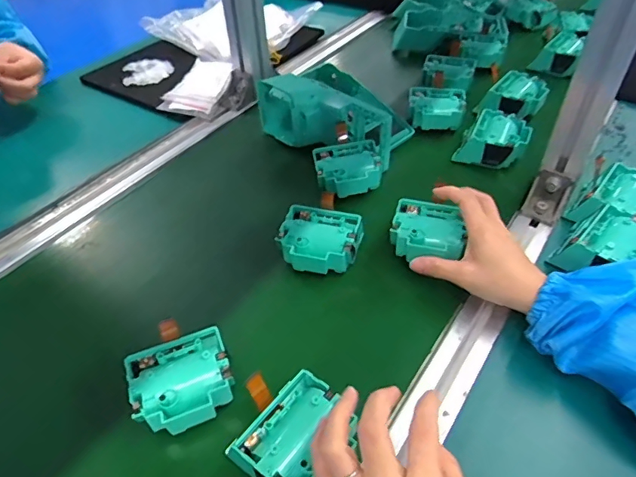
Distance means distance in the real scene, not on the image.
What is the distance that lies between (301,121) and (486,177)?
240 mm

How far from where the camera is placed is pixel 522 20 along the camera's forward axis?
0.86 meters

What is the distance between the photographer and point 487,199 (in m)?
0.44

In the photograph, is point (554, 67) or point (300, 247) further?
point (554, 67)

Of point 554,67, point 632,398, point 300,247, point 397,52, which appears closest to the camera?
point 632,398

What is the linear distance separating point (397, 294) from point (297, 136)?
266 mm

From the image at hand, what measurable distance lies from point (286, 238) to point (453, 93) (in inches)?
13.63

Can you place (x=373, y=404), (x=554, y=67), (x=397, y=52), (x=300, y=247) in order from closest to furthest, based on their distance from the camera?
(x=373, y=404)
(x=300, y=247)
(x=554, y=67)
(x=397, y=52)

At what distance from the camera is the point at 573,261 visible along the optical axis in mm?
443

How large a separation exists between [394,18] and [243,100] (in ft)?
1.27

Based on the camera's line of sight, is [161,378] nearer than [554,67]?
Yes

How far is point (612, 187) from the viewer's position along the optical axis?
1.614ft

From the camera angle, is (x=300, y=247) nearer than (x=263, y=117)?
Yes

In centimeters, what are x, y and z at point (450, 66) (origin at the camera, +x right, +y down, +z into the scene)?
(19.6, -25.5, 70.5)

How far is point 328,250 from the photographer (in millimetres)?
451

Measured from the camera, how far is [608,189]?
48.9 cm

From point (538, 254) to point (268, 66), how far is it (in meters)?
0.46

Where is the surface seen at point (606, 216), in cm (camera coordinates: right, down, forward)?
(27.5, -2.1, 45.5)

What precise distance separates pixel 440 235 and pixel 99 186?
0.41 meters

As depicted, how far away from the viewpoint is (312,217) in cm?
48.6

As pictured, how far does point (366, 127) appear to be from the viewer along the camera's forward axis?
59.4cm

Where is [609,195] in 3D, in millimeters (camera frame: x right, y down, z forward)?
(296, -44, 484)

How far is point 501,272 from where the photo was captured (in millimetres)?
401
